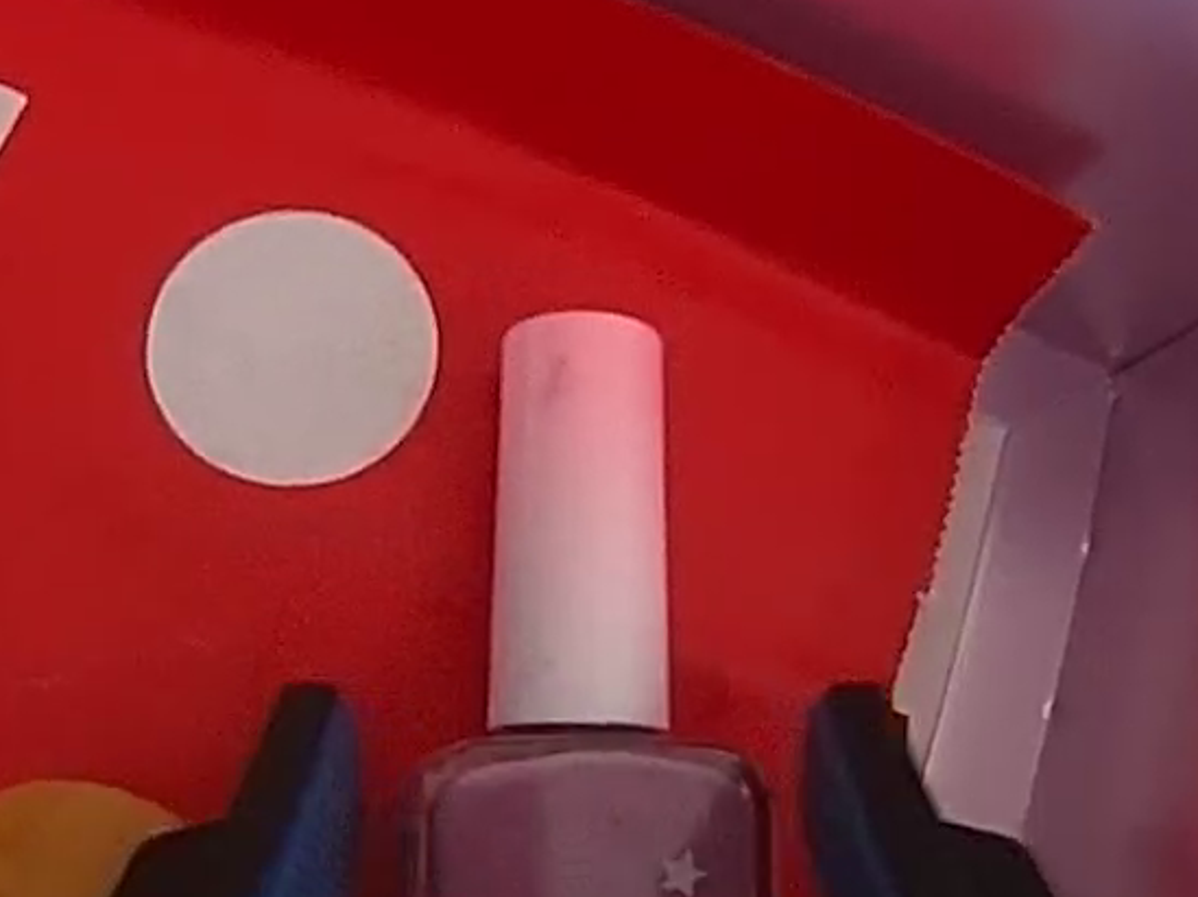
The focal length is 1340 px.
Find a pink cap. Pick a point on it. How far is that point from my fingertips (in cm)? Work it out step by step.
Where the fingertips would meet: pixel (586, 750), depth ≈ 12.9 cm
Pink cap: pixel (583, 524), depth ≈ 12.6 cm
Ahead = object depth − fingertip depth = 12.6 − 12.9 = -0.3 cm
Right of the fingertips ≈ 0.0 cm
Down from the fingertips ≈ -2.3 cm
Total distance = √(ahead² + right² + down²) = √((-0.3)² + 0.0² + (-2.3)²) = 2.3 cm
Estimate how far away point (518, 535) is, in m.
0.128
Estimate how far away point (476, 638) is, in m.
0.137
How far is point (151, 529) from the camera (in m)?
0.135
